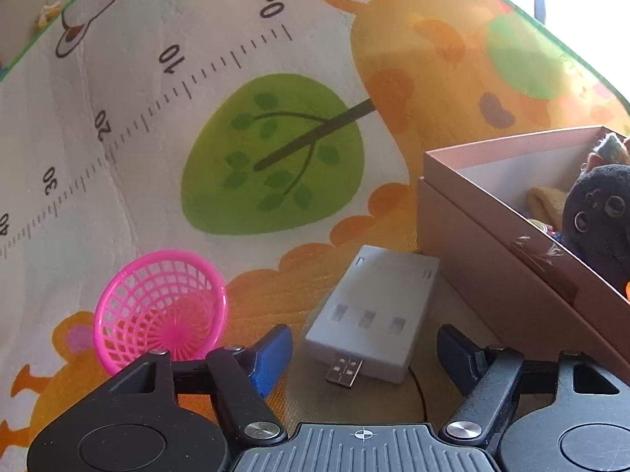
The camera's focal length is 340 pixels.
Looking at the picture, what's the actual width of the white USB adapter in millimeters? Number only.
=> 48
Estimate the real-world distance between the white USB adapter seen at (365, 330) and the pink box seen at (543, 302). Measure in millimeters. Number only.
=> 80
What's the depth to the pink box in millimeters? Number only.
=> 124
